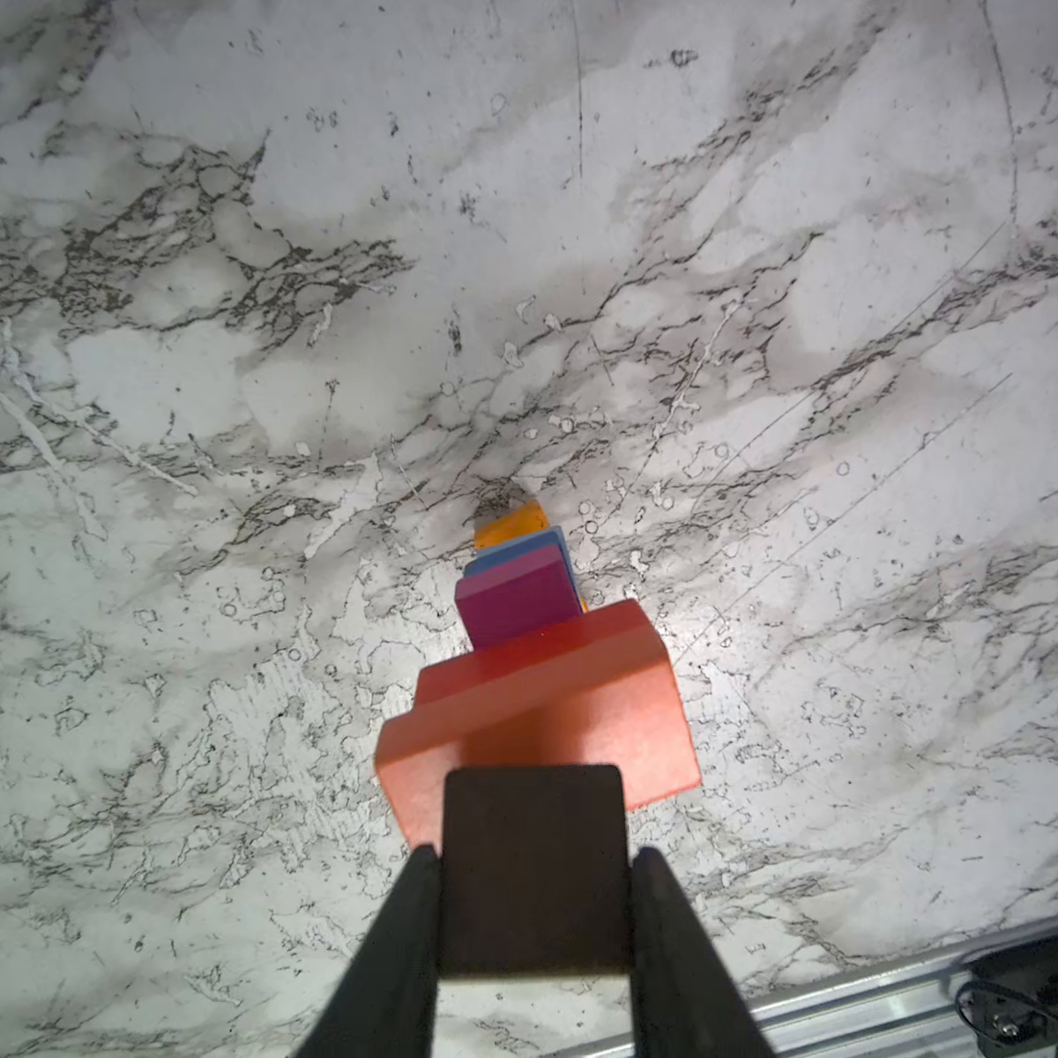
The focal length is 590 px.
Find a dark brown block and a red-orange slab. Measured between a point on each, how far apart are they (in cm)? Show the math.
Dark brown block: pixel (532, 816), depth ≈ 9.5 cm
Red-orange slab: pixel (541, 706), depth ≈ 11.2 cm
Gap in the image plane ≈ 1.2 cm
Depth gap = 11.2 - 9.5 = 1.7 cm
Straight-line distance = √(gap in the image plane² + depth gap²) = √(1.2² + 1.7²) = 2.1 cm
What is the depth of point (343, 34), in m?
0.190
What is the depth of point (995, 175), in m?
0.219
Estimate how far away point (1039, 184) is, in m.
0.222
